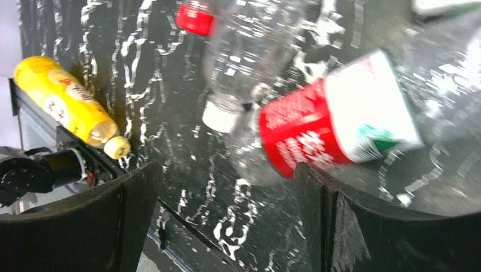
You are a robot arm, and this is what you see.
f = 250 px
| camera depth of the yellow bottle at (x=54, y=89) | 355 millimeters. |
| the yellow bottle at (x=54, y=89) horizontal offset from tool tip | Left: 261 millimeters. |
